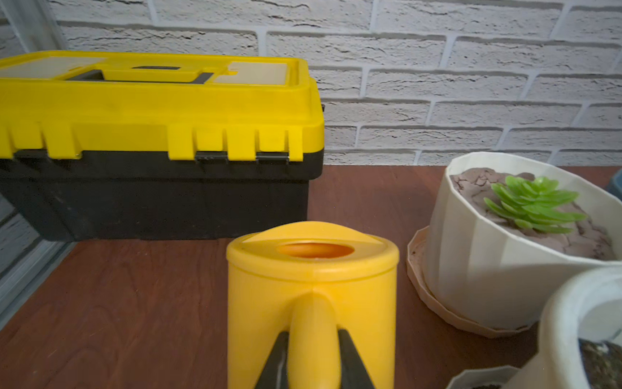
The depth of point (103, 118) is 20.6 cm.
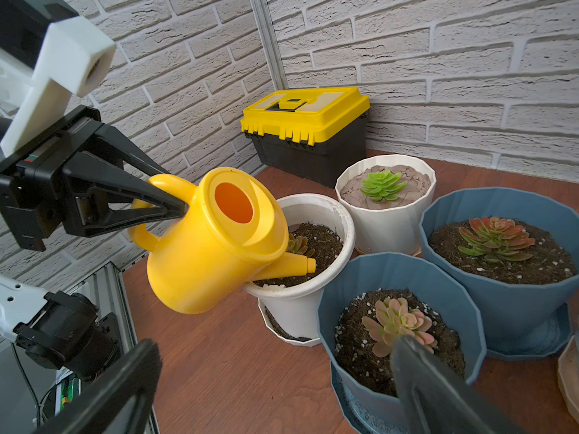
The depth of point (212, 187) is 20.7 cm.
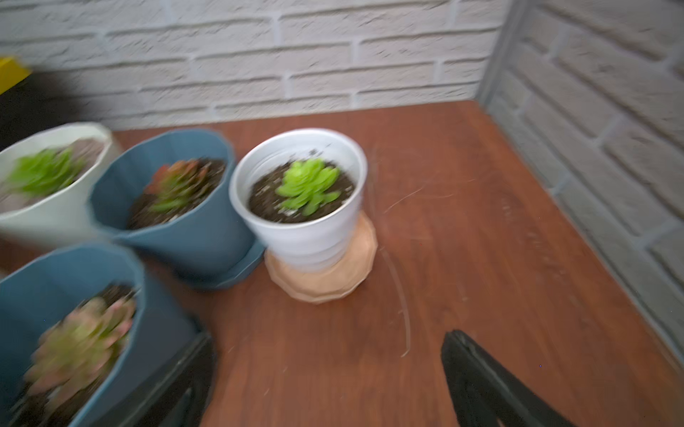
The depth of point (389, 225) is 33.5 cm.
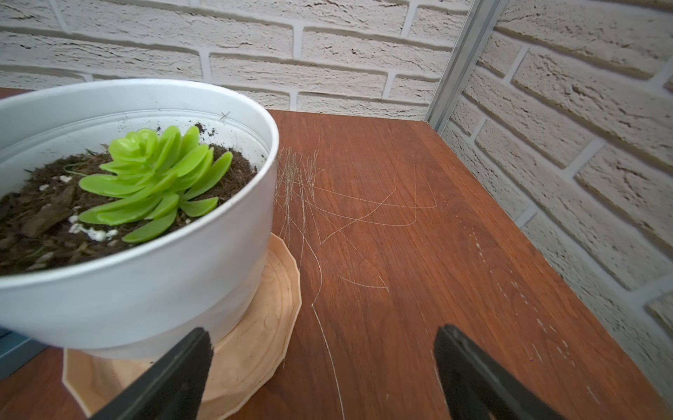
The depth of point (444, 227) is 25.6 cm.
